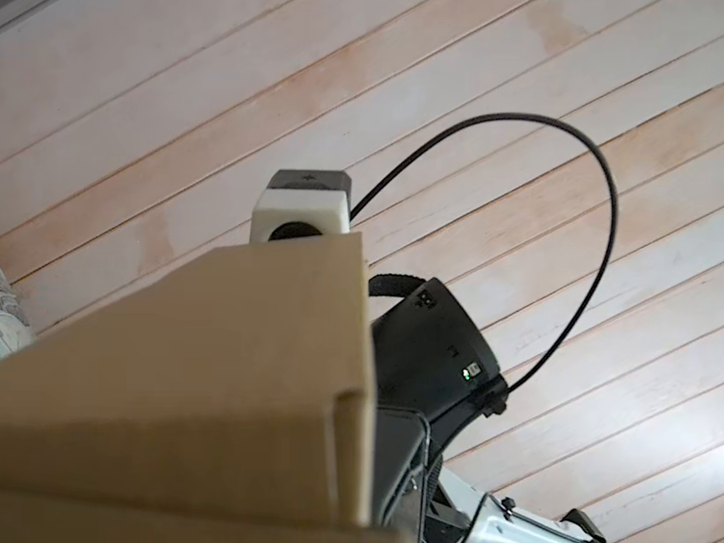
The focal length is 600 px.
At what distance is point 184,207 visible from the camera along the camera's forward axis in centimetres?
75.4

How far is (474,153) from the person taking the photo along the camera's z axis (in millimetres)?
832

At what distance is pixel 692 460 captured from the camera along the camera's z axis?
92.6cm

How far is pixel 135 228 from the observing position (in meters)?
0.74

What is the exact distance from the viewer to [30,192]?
71.0 centimetres

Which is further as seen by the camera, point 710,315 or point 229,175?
point 710,315

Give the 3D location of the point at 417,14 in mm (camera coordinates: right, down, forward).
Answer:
(56, -285, 806)

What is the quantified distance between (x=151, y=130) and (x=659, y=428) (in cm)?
78.9

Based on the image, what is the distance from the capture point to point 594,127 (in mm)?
864

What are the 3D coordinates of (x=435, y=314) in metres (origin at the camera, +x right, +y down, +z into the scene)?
(0.033, 0.021, 0.305)

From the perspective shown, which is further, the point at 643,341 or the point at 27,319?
the point at 643,341

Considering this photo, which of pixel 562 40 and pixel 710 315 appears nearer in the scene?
pixel 562 40

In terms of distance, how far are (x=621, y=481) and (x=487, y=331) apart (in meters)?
0.29

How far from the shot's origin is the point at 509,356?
0.86 metres

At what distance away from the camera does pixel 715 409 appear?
3.038 feet

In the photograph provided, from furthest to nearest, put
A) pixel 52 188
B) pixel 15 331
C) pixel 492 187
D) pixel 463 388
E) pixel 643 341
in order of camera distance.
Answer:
pixel 643 341, pixel 492 187, pixel 52 188, pixel 15 331, pixel 463 388

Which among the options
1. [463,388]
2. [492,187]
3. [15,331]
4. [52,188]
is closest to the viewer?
[463,388]

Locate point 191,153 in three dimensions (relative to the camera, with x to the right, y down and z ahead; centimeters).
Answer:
(-21.9, -13.5, 75.1)

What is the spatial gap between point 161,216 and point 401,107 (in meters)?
0.33

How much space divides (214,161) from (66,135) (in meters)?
0.18

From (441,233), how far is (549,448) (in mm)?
327

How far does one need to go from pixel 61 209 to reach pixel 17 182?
0.06 metres

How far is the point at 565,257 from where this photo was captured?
86.9 centimetres
